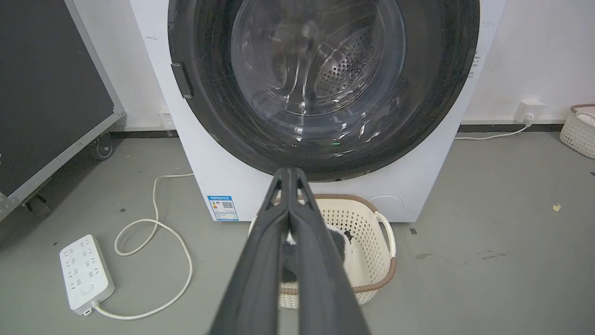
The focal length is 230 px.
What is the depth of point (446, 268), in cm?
57.2
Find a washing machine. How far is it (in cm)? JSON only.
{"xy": [319, 85], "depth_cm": 46.4}
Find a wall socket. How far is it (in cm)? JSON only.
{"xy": [532, 107], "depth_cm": 93.0}
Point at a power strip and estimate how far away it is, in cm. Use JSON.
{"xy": [87, 278], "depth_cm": 56.9}
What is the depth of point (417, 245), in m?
0.631
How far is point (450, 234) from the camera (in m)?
0.650
